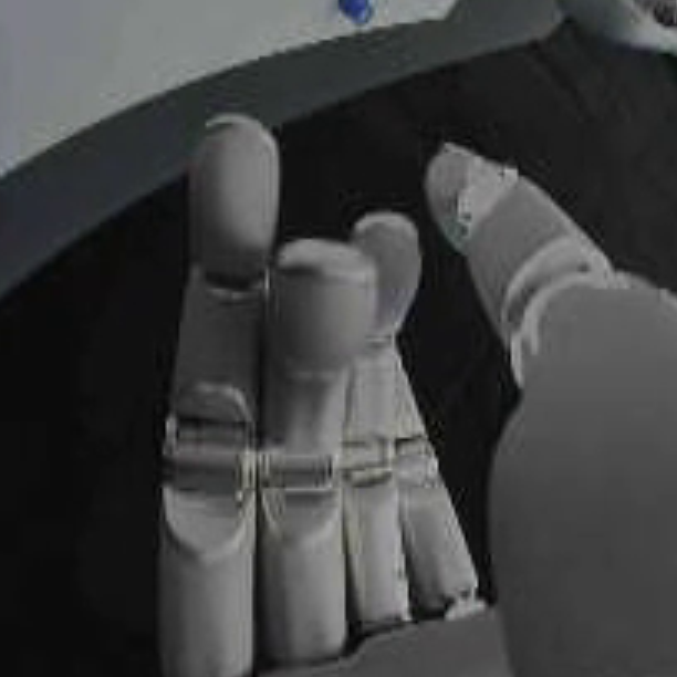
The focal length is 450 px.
Prompt: Identify the one closer to the camera: the surface at <107, 194> or the surface at <386, 21>.
Response: It's the surface at <107, 194>.

Prompt: What's the front-to-back distance from the surface at <224, 107> to the surface at <559, 154>, relative to the camera?
Response: Roughly 791 millimetres.

Prompt: the surface at <499, 14> further than 1000 millimetres from cam
Response: no

